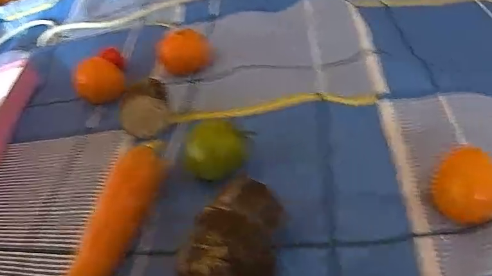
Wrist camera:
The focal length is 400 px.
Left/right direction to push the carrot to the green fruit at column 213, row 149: right.
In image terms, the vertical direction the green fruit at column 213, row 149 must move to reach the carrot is down.
